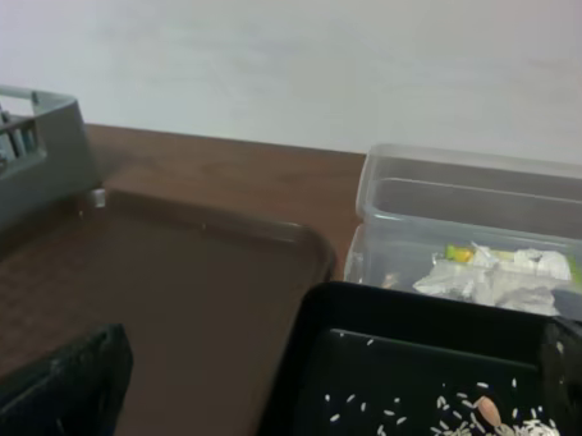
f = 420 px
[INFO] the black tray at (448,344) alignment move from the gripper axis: Right 90 millimeters; down 152 millimeters.
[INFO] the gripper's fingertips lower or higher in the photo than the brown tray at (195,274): Lower.
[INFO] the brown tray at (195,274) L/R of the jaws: Left.
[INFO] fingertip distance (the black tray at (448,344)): 243 millimeters.
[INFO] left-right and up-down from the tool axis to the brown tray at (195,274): Left 117 millimeters; down 137 millimeters.
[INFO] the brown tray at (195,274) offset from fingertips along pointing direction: 234 millimeters.
